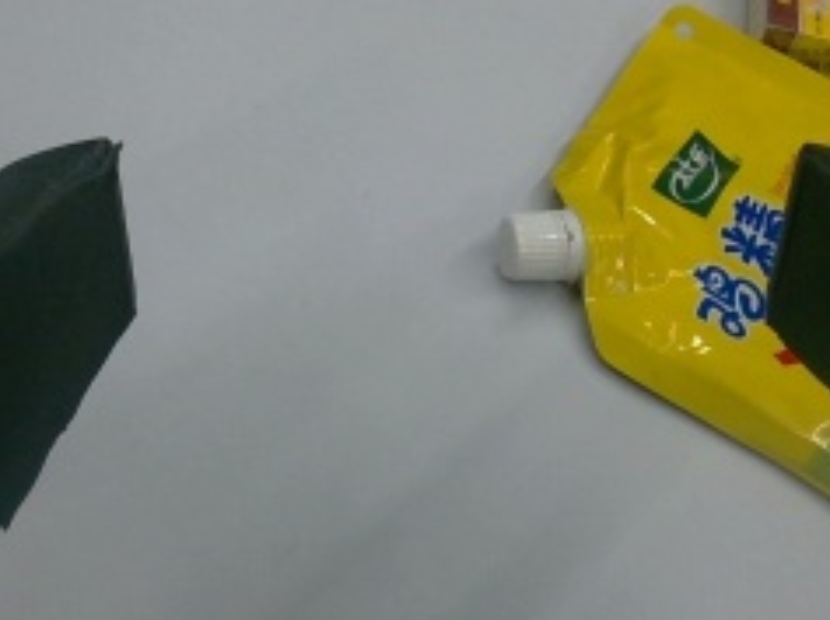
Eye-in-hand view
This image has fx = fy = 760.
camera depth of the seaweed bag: 24.3 centimetres.
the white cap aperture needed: 2.4 centimetres.
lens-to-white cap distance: 21.7 centimetres.
